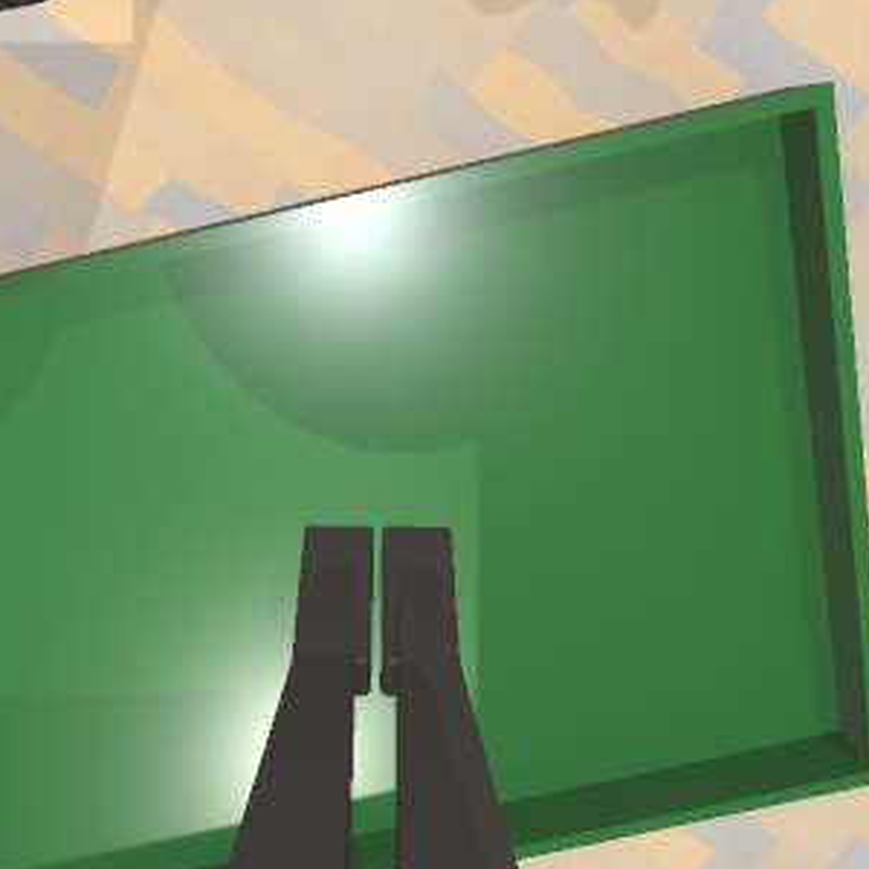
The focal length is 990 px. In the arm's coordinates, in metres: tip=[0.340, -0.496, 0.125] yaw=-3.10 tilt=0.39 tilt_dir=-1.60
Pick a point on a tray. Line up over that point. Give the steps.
Tray: pixel (398, 366)
Spot straight below the gripper: (374, 480)
Gap right in the picture: about 0.004 m
Gap up in the picture: about 0.020 m
Picture right, in the arm's axes = (cos(yaw), sin(yaw)) = (cos(-3.10), sin(-3.10)) = (-0.999, -0.042)
Picture up, in the arm's axes = (-sin(yaw), cos(yaw)) = (0.042, -0.999)
Move = gap right * picture right + gap up * picture up = 0.004 * (-0.999, -0.042) + 0.020 * (0.042, -0.999) = (-0.003, -0.020) m
Goal = tip + move = (0.340, -0.496) + (-0.003, -0.020) = (0.337, -0.516) m
Length of the move = sqrt((-0.003)^2 + (-0.020)^2) = 0.02022 m
Lined up before moving (within 0.02 m)? 0.02022 >= 0.02, so no
